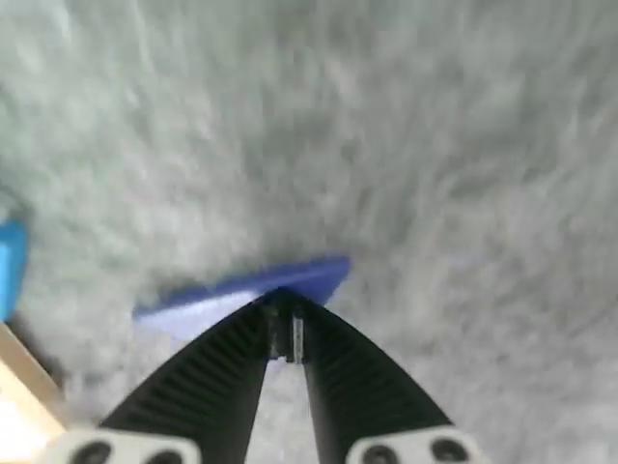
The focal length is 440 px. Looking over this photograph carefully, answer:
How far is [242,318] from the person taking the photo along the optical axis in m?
0.110

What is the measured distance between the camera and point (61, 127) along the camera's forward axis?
0.331ft

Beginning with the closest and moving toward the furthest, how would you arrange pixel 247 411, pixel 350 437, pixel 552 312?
1. pixel 350 437
2. pixel 247 411
3. pixel 552 312

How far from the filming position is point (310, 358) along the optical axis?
0.104 metres

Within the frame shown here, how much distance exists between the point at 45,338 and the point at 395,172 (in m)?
0.120

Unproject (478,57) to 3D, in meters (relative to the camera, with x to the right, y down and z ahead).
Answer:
(0.035, -0.034, 0.089)

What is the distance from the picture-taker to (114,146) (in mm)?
103

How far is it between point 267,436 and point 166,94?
12.7 cm

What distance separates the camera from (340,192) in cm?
10.7

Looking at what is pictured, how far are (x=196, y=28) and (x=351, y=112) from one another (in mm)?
36

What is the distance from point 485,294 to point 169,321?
9.1 centimetres

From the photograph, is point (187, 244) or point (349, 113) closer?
point (349, 113)

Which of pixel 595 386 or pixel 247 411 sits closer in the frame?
pixel 247 411

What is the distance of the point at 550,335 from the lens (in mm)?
130

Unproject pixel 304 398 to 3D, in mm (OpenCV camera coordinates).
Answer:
(0, 59, 151)

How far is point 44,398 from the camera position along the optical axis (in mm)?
144

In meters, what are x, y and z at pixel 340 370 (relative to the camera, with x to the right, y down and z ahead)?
(0.008, 0.031, 0.094)

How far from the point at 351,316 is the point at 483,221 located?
46 millimetres

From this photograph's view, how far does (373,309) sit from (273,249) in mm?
35

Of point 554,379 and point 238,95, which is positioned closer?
point 238,95

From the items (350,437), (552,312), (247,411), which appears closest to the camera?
(350,437)

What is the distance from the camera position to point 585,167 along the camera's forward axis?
0.101m

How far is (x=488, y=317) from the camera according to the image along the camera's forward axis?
127mm
